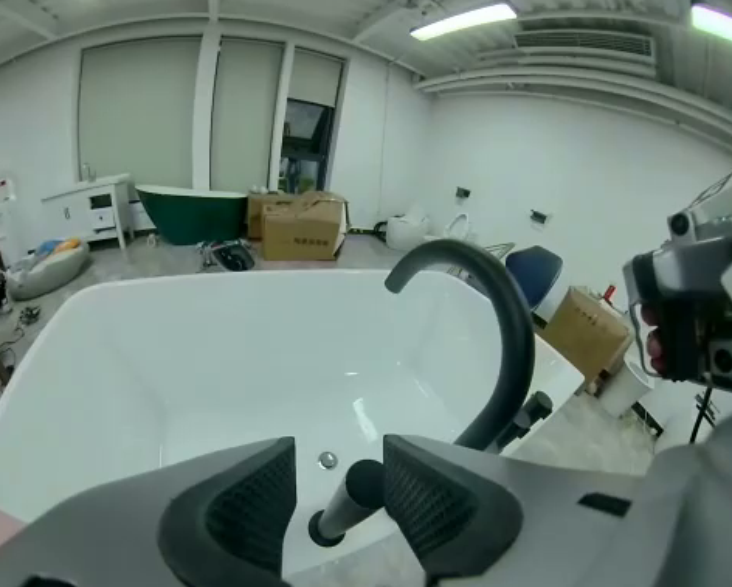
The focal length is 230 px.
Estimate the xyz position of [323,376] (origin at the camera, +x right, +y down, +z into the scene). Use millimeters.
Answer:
(-182, 359, 950)

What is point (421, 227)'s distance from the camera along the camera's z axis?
349.2 centimetres

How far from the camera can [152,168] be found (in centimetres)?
210.8

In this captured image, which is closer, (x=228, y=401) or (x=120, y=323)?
(x=120, y=323)

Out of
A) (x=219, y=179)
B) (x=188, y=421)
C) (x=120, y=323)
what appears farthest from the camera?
(x=219, y=179)

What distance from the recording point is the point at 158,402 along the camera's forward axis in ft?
1.913

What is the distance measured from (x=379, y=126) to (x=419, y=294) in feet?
11.047

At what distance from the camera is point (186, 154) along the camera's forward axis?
7.508 ft

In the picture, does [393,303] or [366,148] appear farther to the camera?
[366,148]

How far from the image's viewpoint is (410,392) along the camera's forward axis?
1.054m

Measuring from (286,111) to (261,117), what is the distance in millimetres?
352

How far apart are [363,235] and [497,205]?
2.085 meters

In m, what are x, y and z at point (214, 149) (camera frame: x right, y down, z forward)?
(-1.907, -1.965, 2.497)

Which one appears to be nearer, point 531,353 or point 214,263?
point 531,353

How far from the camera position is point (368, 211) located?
12.893 feet

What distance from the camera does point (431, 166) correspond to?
366.2 centimetres

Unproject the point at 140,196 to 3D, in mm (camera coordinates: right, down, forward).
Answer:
(-2326, -1131, 1758)

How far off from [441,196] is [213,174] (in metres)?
3.323

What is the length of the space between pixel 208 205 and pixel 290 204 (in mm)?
935

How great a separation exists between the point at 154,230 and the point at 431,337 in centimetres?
352.0

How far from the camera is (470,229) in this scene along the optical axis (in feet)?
9.719

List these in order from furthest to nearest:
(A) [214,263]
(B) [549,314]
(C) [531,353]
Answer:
1. (B) [549,314]
2. (A) [214,263]
3. (C) [531,353]

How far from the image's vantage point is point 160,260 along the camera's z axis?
72.52 inches
